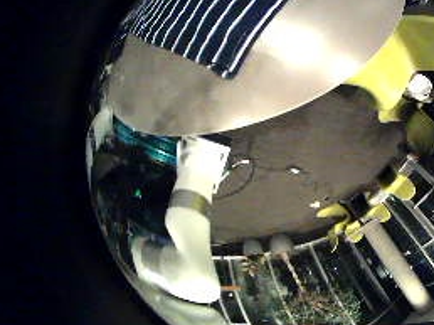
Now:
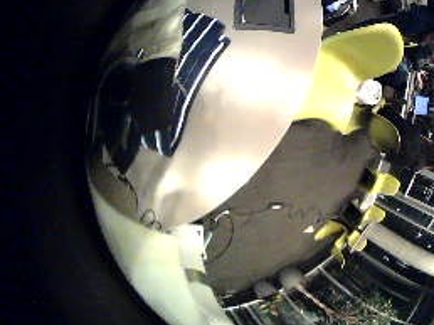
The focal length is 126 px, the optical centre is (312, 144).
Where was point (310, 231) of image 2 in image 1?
[315, 206]
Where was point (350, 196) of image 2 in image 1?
[365, 186]
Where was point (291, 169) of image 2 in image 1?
[321, 138]
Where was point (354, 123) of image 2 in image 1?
[393, 115]
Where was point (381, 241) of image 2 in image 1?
[375, 241]
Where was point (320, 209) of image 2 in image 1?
[332, 188]
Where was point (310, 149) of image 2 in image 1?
[345, 124]
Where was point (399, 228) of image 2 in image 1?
[397, 235]
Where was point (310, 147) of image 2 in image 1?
[345, 122]
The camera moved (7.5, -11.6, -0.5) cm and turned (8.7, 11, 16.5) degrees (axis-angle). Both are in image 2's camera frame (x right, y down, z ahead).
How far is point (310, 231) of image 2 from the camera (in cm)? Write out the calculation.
Match in image 1: (315, 206)
Lens distortion: too large to triangulate
Depth by eye: about 197.6 cm
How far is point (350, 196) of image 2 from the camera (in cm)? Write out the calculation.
Match in image 1: (365, 186)
Lens distortion: small
Corrected for the turn = (365, 186) rotated by (-8.7, -11, -16.5) degrees = (353, 191)
Disparity in y = 191 - 196 = -5 px, too small to triangulate
Depth by eye: about 259.5 cm
